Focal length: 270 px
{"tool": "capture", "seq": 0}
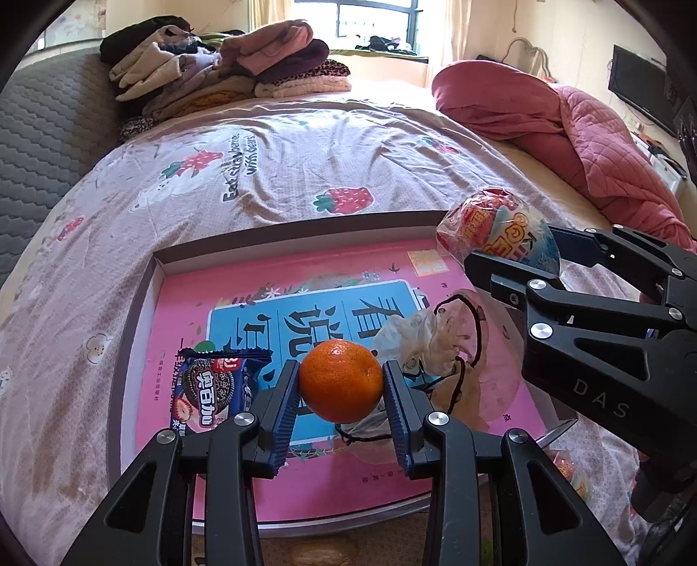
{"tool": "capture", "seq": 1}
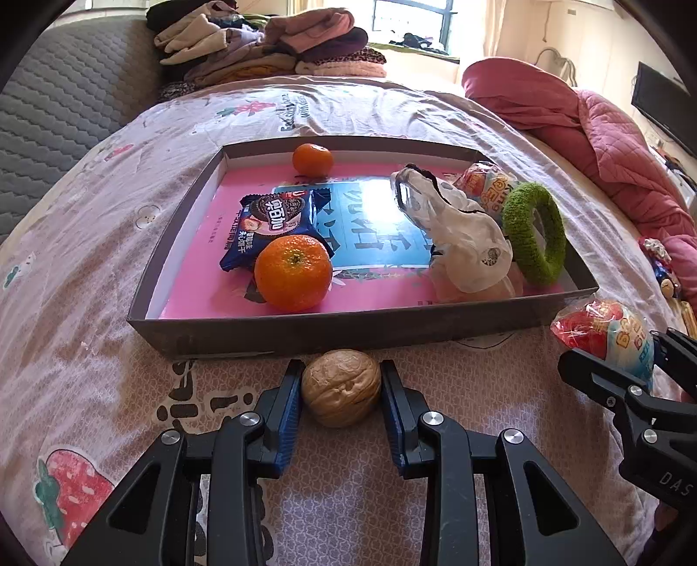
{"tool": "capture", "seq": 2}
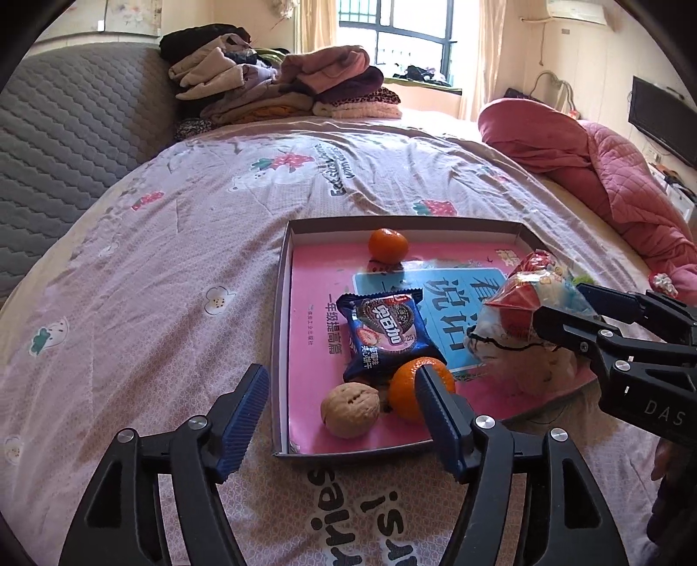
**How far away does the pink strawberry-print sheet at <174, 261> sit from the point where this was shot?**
25.2 centimeters

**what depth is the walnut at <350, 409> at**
13.7 centimeters

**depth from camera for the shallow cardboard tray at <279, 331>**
17.9 centimeters

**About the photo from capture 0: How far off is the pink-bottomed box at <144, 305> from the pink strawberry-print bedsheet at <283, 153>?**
31.3 centimeters

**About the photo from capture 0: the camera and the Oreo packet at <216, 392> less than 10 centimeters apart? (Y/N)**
N

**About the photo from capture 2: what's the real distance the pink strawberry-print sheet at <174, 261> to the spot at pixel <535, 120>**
94.5 centimeters

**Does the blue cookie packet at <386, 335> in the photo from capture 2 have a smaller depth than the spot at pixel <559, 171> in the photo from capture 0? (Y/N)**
Y

